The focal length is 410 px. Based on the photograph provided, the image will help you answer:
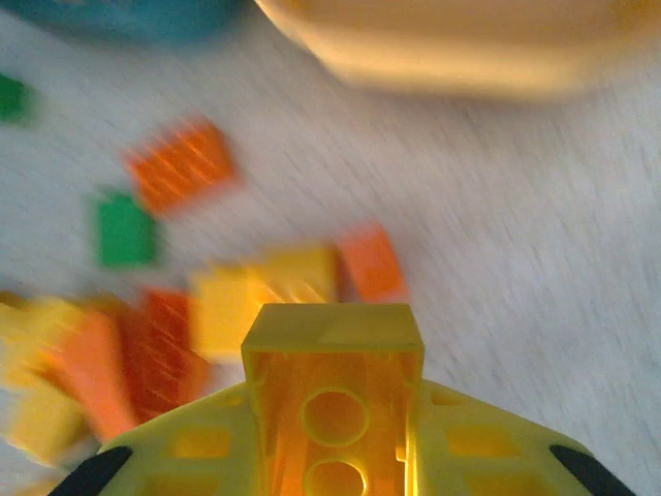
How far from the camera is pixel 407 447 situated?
0.065 m

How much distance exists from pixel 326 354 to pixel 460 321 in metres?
0.136

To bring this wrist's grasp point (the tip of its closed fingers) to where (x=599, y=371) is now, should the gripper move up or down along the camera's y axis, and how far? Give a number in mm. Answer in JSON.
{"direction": "down", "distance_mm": 20}

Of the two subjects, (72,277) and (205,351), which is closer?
(205,351)

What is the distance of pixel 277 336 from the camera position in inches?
2.83

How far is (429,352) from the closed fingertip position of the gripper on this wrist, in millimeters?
114

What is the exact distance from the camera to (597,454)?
0.182 metres

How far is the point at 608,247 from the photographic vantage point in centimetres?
18.1

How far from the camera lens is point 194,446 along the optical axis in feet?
0.210

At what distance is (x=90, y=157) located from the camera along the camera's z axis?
233 millimetres

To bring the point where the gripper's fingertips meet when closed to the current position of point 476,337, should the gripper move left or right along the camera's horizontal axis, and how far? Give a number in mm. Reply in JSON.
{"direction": "right", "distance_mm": 68}

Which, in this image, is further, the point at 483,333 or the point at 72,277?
the point at 72,277

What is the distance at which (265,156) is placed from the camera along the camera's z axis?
8.36 inches

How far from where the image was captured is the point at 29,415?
205mm

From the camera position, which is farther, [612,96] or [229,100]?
[229,100]

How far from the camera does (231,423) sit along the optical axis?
7.0 centimetres

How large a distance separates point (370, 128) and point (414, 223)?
0.052 metres

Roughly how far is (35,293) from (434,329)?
234 millimetres

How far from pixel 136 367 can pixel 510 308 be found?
0.185 metres

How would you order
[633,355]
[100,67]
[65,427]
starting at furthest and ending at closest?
[100,67] → [65,427] → [633,355]

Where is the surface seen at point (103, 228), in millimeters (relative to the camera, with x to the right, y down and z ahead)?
(-122, -12, 215)

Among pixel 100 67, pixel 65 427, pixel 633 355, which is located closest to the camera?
pixel 633 355

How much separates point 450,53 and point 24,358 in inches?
10.29

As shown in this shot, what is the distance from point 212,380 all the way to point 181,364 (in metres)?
0.022

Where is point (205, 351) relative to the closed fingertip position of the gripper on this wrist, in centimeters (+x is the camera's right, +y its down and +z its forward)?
(-6.0, 1.1, 9.3)

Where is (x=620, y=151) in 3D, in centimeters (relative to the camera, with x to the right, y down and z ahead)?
(12.9, -4.5, 17.9)

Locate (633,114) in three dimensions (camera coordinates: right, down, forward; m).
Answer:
(0.134, -0.061, 0.178)
